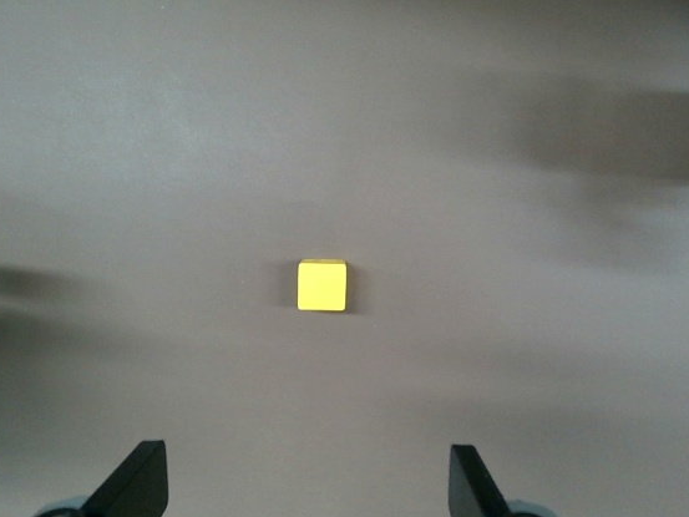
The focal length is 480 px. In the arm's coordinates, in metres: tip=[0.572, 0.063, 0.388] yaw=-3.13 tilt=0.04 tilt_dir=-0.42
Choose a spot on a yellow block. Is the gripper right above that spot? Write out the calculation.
Yellow block: at (320, 285)
Where the gripper would land: (343, 306)
Gap right in the picture ≈ -0.023 m
Gap up in the picture ≈ 0.021 m
Picture right, in the arm's axes = (cos(yaw), sin(yaw)) = (cos(-3.13), sin(-3.13)) = (-1.000, -0.012)
Picture up, in the arm's axes = (-sin(yaw), cos(yaw)) = (0.012, -1.000)
Move = gap right × picture right + gap up × picture up = -0.023 × (-1.000, -0.012) + 0.021 × (0.012, -1.000) = (0.023, -0.021) m
New position = tip + move = (0.572, 0.063) + (0.023, -0.021) = (0.595, 0.042) m
Length of the move = √(0.023² + (-0.021)²) = 0.031 m
Lined up (within 0.02 m)? 0.031 ≥ 0.02, so no
